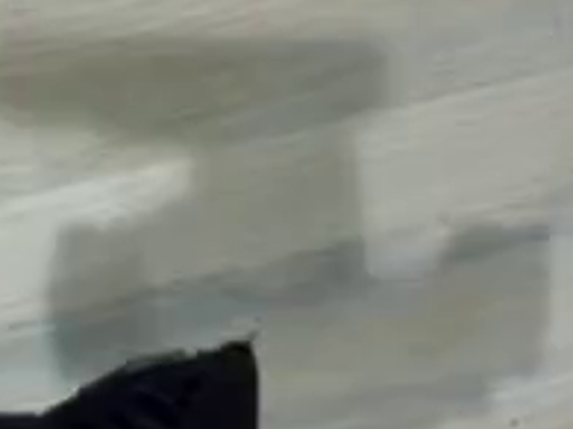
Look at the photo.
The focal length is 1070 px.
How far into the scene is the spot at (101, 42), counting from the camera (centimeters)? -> 40.4 centimeters
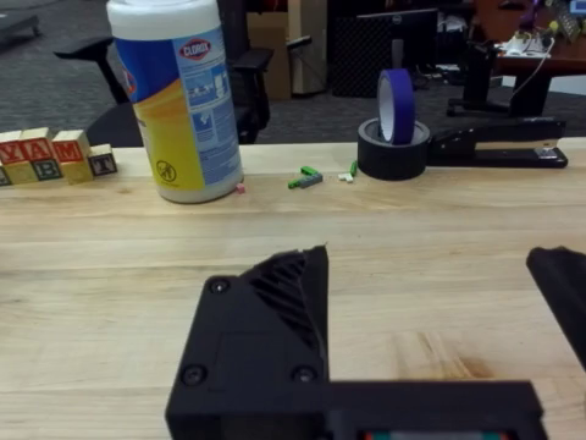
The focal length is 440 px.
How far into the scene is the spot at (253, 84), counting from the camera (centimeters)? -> 148.2 centimeters
